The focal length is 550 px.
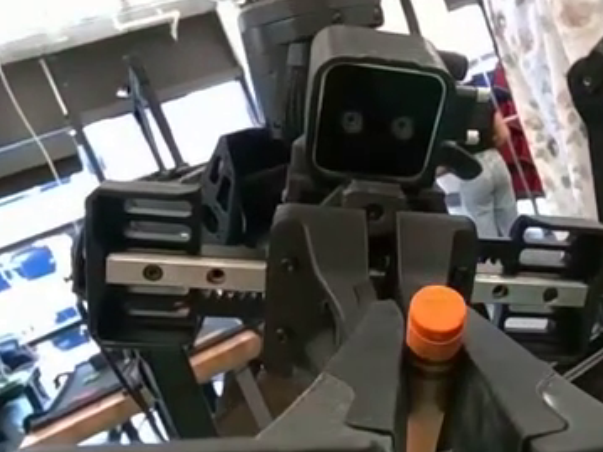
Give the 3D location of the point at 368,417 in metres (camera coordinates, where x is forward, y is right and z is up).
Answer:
(0.062, 0.008, -0.022)

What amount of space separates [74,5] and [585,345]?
142.56 inches

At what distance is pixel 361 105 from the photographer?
0.209 metres

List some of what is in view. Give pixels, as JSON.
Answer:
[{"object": "orange crayon", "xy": [414, 409]}]

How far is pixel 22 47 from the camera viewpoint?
11.229 feet

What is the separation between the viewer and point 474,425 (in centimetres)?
7.5

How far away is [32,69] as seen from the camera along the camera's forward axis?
11.466ft

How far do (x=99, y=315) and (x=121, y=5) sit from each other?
3.653 m

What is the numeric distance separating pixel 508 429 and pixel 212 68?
3874mm

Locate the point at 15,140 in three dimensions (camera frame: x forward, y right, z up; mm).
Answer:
(3415, -1645, 498)

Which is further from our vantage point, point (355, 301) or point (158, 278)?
point (158, 278)

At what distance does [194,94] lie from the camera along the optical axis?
142.18 inches

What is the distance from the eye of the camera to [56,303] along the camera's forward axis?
3418 mm

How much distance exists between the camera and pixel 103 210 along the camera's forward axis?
0.200m

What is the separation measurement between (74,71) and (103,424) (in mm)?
2422

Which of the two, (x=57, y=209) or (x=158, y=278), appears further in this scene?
(x=57, y=209)

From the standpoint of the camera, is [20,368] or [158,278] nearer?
[158,278]

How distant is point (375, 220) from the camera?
20.3cm
